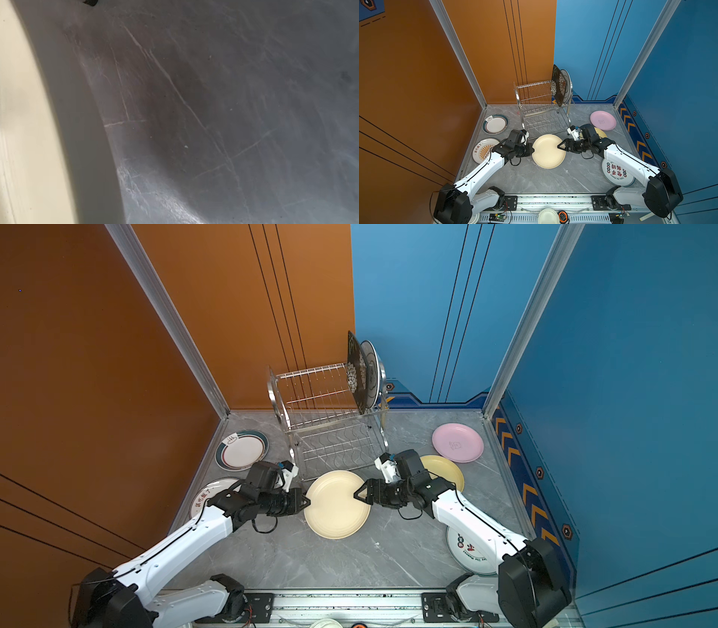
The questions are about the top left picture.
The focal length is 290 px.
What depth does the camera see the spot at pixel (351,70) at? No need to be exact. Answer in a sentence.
The image puts the spot at pixel (351,70) at a depth of 8 inches.

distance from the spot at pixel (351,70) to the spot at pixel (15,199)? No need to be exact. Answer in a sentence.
The spot at pixel (351,70) and the spot at pixel (15,199) sit about 10 inches from each other.

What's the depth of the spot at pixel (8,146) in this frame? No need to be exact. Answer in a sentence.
The image puts the spot at pixel (8,146) at a depth of 8 inches.

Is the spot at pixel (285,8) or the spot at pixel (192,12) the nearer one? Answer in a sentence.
From the camera's viewpoint, the closer of the spot at pixel (285,8) and the spot at pixel (192,12) is the spot at pixel (285,8).

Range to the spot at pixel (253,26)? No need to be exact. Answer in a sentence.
The camera sees the spot at pixel (253,26) at a depth of 9 inches.

